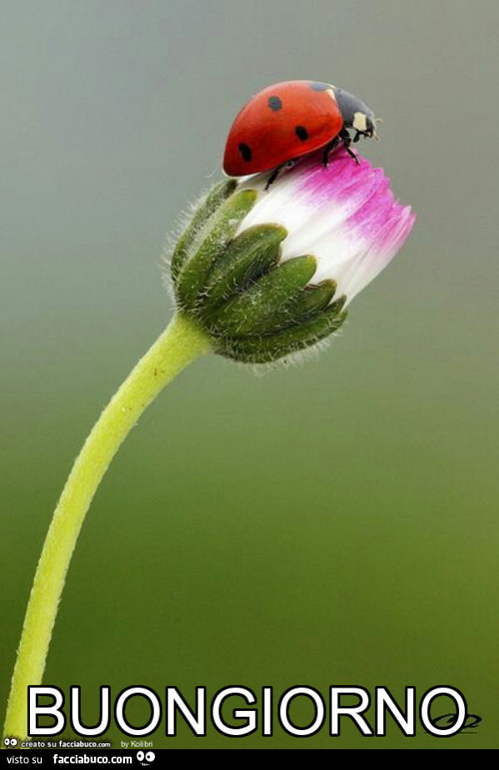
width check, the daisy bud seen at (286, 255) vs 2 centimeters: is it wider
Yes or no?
No.
